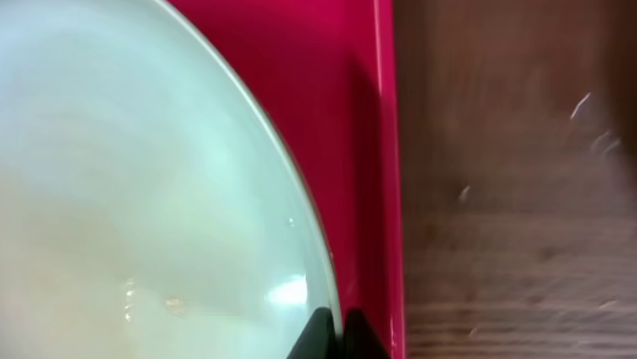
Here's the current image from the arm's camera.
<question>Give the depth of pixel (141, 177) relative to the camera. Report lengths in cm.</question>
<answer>Around 12.9 cm.</answer>
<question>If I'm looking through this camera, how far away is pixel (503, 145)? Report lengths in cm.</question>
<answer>Around 12.6 cm.</answer>
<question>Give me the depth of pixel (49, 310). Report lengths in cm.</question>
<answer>Around 13.6 cm.</answer>
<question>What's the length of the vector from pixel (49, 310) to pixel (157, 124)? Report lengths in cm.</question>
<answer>Around 7.4 cm.</answer>
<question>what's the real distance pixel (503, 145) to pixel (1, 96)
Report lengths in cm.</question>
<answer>Around 16.3 cm.</answer>
